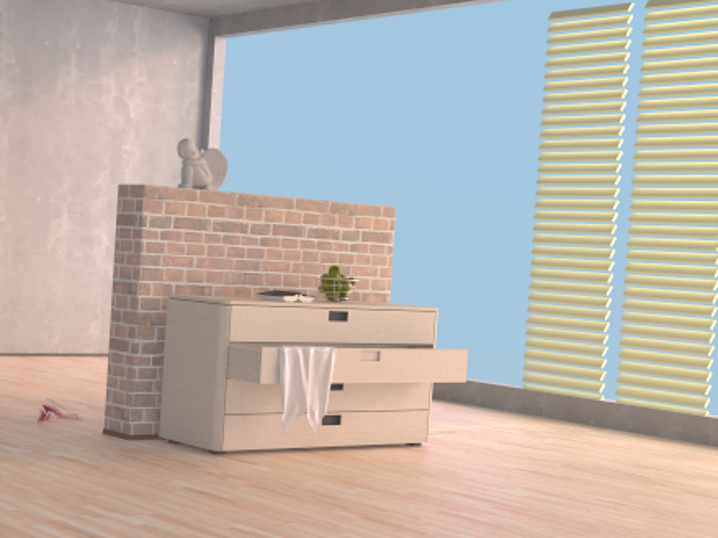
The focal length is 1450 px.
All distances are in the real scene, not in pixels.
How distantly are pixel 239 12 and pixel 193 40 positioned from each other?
1.49 feet

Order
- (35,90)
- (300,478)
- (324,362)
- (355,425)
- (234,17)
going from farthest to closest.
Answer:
(234,17) > (35,90) > (355,425) > (324,362) > (300,478)

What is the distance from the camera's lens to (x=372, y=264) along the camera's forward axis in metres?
6.77

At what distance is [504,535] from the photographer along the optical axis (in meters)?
4.45

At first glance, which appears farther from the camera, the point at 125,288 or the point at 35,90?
the point at 35,90

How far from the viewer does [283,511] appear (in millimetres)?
4563

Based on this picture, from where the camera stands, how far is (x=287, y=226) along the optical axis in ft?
21.0

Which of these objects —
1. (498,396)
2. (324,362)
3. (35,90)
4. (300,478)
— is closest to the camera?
(300,478)

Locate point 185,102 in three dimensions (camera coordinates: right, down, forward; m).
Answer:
(-1.25, -1.20, 10.43)

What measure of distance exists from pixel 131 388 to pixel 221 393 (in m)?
0.47

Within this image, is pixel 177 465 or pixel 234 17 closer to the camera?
pixel 177 465

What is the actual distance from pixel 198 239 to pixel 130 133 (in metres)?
4.22

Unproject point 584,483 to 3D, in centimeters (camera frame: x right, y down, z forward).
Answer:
(86, 83, 569)

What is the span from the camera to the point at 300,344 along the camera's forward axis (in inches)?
240

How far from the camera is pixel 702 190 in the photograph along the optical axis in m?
7.44

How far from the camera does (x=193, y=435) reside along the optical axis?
576 centimetres

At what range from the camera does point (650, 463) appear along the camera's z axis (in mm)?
6424

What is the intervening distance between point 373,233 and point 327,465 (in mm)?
1473

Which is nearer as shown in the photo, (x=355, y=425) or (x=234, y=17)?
(x=355, y=425)

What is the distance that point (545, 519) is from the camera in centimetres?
480

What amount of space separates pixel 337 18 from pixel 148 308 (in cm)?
402

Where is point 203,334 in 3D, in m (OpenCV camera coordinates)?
(-0.62, 0.26, 5.73)

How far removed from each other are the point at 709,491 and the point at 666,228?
216 cm
